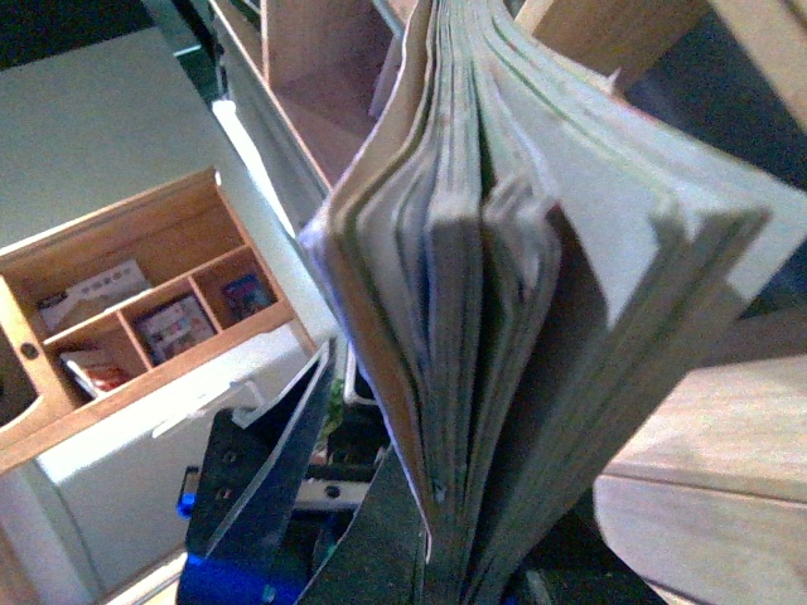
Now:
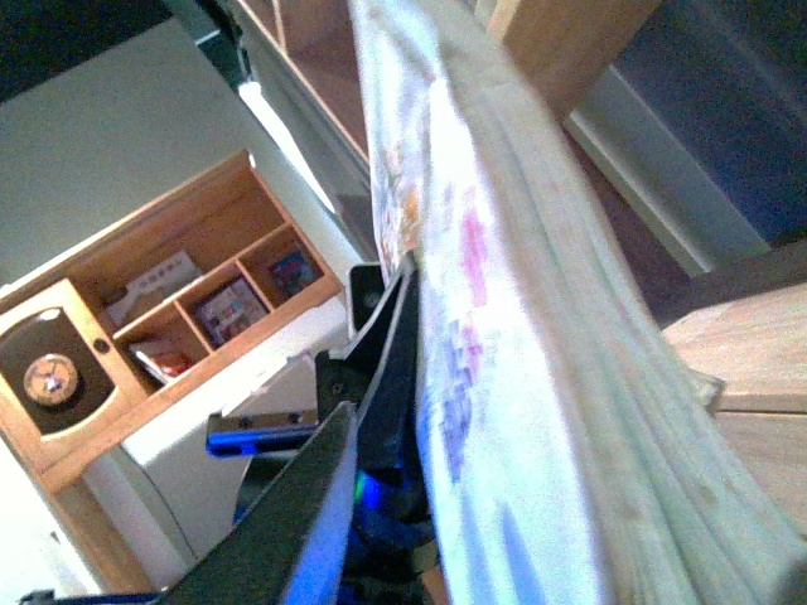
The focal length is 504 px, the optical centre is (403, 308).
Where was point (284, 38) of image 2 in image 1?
[268, 71]
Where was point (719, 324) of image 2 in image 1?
hidden
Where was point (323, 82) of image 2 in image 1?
[302, 118]
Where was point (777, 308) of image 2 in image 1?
[707, 386]
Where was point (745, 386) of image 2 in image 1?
[676, 460]
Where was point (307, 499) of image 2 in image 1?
on the gripper
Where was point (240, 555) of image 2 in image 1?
on the gripper
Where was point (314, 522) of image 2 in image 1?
on the gripper
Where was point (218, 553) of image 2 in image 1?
on the gripper
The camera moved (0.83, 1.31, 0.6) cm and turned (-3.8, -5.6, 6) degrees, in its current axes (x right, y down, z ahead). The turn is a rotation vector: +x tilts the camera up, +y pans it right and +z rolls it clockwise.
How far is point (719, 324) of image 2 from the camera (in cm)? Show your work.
Match in image 1: hidden, so can't triangulate
Depth by eye ≈ 57.3 cm
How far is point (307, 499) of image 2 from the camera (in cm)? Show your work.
Match in image 1: it moves with the camera, so can't triangulate
Depth by eye ≈ 7.6 cm
